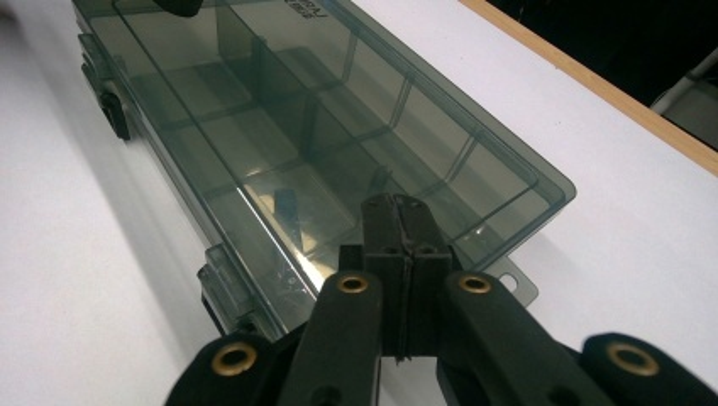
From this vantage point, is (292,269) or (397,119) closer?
(292,269)

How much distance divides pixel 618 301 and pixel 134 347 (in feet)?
0.697

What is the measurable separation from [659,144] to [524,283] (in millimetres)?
249

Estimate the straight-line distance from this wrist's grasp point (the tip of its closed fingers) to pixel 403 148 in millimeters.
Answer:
109

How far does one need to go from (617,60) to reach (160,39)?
1.606 metres

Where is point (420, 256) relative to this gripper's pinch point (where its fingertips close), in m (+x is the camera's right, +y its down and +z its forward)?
(0.004, 0.005, -0.034)

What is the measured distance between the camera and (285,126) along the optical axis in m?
0.193

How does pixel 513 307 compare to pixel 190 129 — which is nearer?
pixel 513 307

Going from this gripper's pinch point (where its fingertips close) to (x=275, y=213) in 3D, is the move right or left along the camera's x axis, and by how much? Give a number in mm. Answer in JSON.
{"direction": "left", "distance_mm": 46}

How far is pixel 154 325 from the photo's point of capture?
12.7cm

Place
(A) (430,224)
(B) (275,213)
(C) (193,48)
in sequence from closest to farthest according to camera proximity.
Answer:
(A) (430,224) < (B) (275,213) < (C) (193,48)

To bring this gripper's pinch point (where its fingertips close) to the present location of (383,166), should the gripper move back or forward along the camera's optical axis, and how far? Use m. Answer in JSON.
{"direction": "forward", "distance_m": 0.082}

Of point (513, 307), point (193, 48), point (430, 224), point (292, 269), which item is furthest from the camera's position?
point (193, 48)

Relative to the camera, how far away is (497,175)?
0.573 ft

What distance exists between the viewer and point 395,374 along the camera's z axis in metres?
0.135

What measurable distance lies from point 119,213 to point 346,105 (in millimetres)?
135

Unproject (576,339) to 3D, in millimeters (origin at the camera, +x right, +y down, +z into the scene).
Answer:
(97, 61, 163)

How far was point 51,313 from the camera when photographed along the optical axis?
4.82 inches

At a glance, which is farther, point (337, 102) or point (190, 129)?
point (337, 102)

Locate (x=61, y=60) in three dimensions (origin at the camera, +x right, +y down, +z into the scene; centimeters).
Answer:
(-16.0, -7.7, 19.7)

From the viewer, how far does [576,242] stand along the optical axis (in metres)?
0.200

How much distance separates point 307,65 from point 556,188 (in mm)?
171

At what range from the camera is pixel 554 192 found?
0.148 meters

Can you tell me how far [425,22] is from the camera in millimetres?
332

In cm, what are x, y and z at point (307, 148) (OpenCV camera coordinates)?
(-2.6, -2.8, 18.5)

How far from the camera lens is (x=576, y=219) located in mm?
213

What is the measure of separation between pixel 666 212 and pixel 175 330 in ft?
0.941
